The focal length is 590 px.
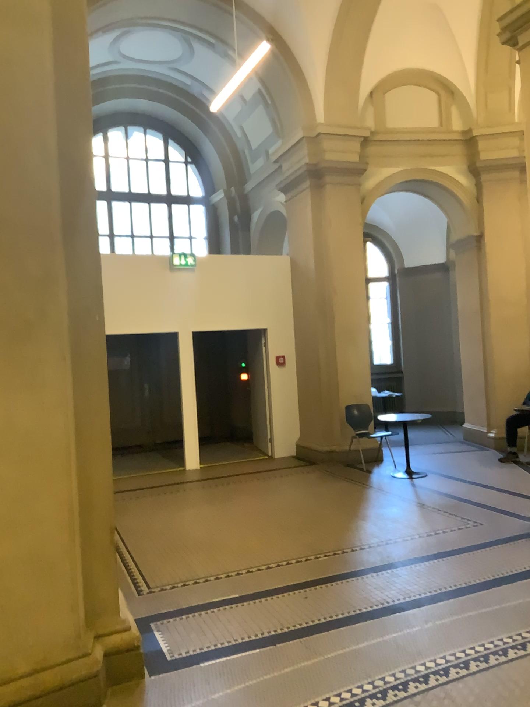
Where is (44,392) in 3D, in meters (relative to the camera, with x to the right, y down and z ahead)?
(-1.01, 0.21, 2.71)

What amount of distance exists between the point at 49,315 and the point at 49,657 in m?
1.55

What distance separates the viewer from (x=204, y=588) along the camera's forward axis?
399 centimetres

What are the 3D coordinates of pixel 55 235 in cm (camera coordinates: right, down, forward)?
(-102, -54, 287)

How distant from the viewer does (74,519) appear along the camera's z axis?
2801 millimetres

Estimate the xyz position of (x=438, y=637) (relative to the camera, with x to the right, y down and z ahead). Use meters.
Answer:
(0.94, 1.57, 3.17)

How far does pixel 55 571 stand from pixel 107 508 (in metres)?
0.43

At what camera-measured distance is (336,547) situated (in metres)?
4.66

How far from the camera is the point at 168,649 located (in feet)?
10.4

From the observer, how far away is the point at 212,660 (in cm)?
305

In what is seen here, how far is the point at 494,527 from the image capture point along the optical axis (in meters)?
4.81

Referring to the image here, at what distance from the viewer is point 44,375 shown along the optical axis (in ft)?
8.92

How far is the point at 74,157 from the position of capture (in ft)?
9.73

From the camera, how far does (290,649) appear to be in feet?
10.3

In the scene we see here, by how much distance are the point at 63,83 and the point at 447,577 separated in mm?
3754

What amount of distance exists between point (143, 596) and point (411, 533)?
2.22 meters
